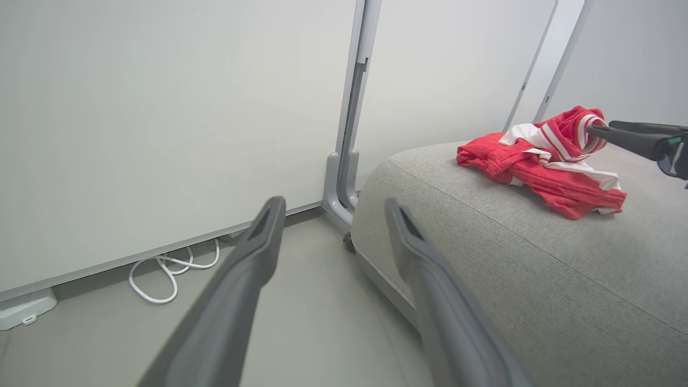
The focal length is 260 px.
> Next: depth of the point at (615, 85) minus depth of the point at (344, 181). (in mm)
154
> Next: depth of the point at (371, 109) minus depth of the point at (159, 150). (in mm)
290
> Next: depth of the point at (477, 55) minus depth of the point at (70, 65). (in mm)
588
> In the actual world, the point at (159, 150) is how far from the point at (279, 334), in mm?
423
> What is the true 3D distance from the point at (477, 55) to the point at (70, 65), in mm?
1108
